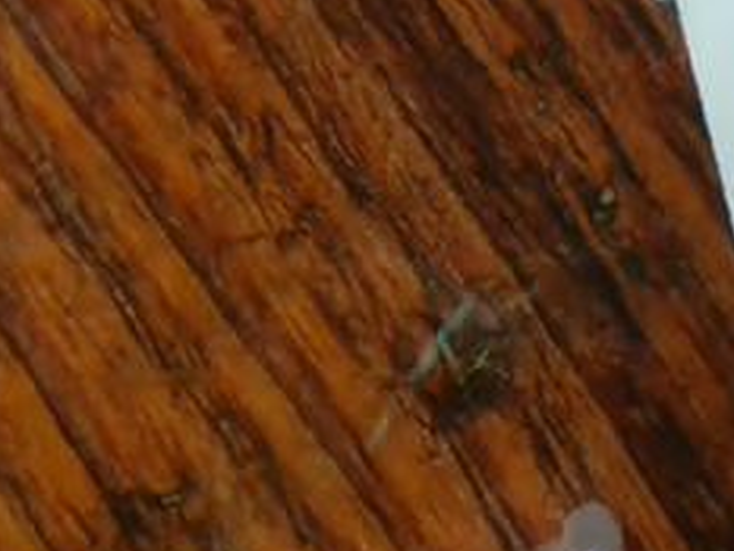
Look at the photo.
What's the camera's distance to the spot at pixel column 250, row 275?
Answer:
313 millimeters
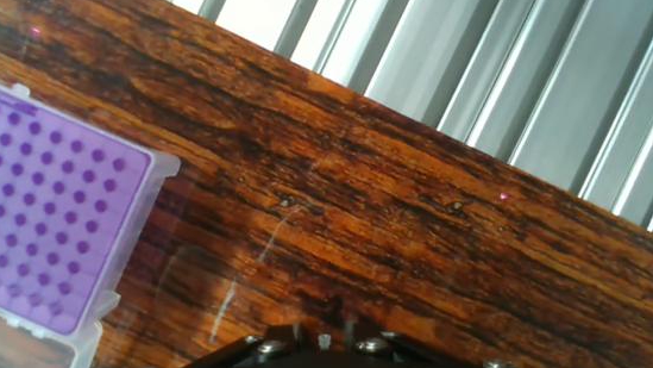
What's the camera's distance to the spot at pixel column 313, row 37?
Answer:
263 millimeters
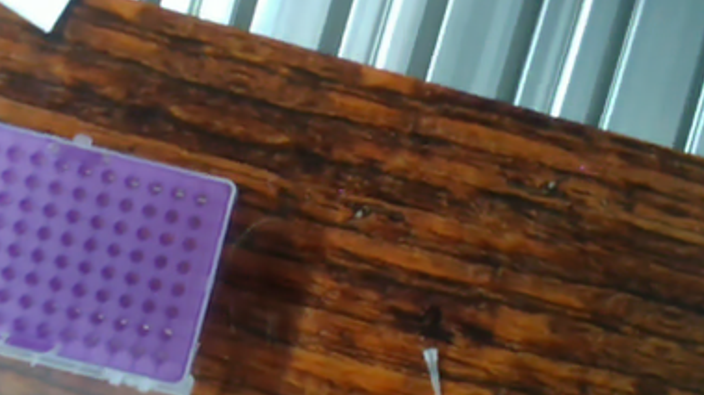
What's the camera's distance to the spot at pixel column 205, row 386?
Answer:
360 millimeters
